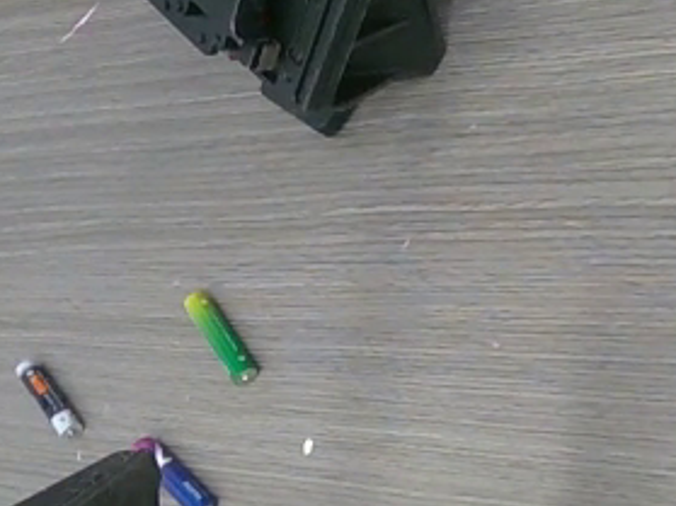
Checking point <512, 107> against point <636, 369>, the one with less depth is point <636, 369>.
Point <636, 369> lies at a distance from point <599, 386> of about 1.3cm.
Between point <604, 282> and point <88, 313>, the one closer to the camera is point <604, 282>.
